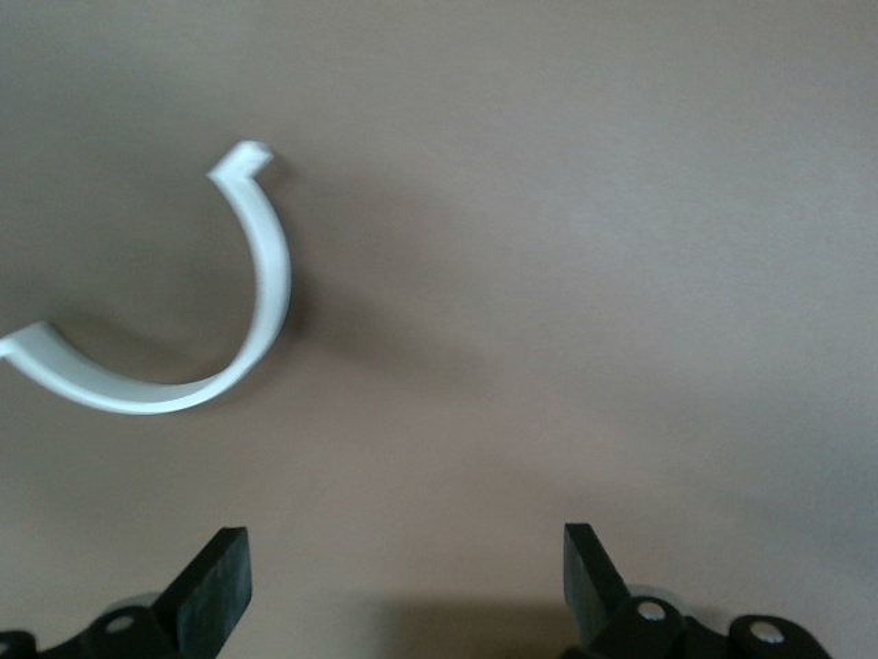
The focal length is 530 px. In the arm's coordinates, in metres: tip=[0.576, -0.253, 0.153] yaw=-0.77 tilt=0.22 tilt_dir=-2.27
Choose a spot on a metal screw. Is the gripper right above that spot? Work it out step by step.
Metal screw: pixel (763, 630)
Where the gripper would land: (421, 358)
Offset right in the image ~ 0.068 m
Offset up in the image ~ 0.028 m, ignoring height (the point only appears below the landing spot because of the viewpoint)
Image right, in the arm's axes = (cos(yaw), sin(yaw)) = (cos(-0.77), sin(-0.77)) = (0.718, -0.696)
Image up, in the arm's axes = (-sin(yaw), cos(yaw)) = (0.696, 0.718)
Move = offset right * image right + offset up * image up = 0.068 * (0.718, -0.696) + 0.028 * (0.696, 0.718) = (0.068, -0.027) m
Goal = tip + move = (0.576, -0.253) + (0.068, -0.027) = (0.644, -0.280) m
Distance to move = sqrt(0.068**2 + (-0.027)**2) = 0.073 m
Lined up (within 0.02 m)? 0.073 >= 0.02, so no
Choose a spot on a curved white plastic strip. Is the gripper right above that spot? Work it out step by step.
Curved white plastic strip: pixel (34, 349)
Where the gripper would land: (421, 358)
Offset right in the image ~ -0.218 m
Offset up in the image ~ 0.017 m
Image right, in the arm's axes = (cos(yaw), sin(yaw)) = (cos(-0.77), sin(-0.77)) = (0.718, -0.696)
Image up, in the arm's axes = (-sin(yaw), cos(yaw)) = (0.696, 0.718)
Move = offset right * image right + offset up * image up = -0.218 * (0.718, -0.696) + 0.017 * (0.696, 0.718) = (-0.145, 0.164) m
Goal = tip + move = (0.576, -0.253) + (-0.145, 0.164) = (0.431, -0.089) m
Distance to move = sqrt((-0.145)**2 + 0.164**2) = 0.219 m
Lined up (within 0.02 m)? 0.219 >= 0.02, so no
